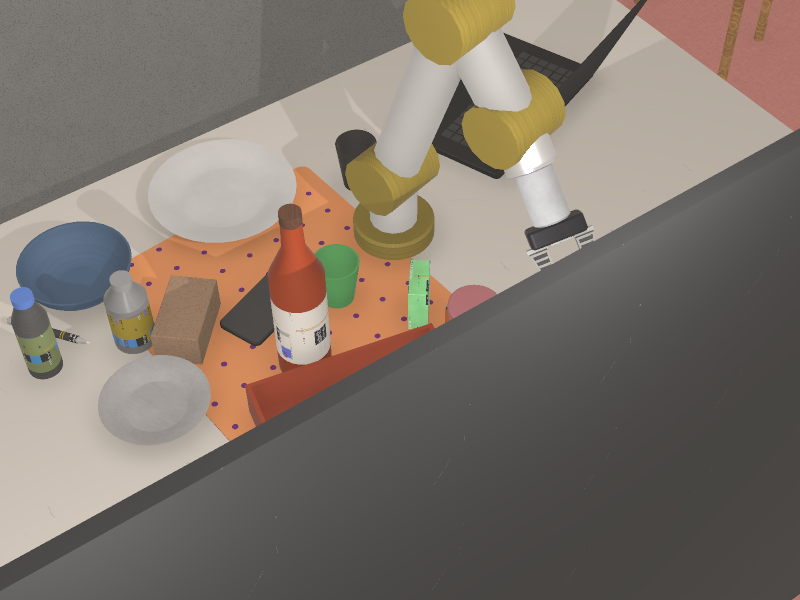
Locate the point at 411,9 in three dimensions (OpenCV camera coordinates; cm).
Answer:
(1.4, -35.6, 158.4)

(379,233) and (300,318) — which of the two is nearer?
(300,318)

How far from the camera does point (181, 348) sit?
71.86 inches

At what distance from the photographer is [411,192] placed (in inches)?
74.70

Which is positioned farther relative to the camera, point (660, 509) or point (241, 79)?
point (241, 79)

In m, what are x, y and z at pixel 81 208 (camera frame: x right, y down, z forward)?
(-0.507, -0.146, 2.061)

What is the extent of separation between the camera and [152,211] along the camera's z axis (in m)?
2.021

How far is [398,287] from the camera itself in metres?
1.940

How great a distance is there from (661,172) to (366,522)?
100.2 centimetres

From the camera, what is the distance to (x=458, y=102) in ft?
7.224

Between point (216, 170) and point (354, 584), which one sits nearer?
point (354, 584)

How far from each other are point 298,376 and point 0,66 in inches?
27.11

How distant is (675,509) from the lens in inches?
73.21

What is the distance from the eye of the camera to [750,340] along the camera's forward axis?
1.621m

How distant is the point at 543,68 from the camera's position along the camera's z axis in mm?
2259

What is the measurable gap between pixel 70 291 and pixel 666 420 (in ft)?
2.951

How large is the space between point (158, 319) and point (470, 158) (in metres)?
0.594
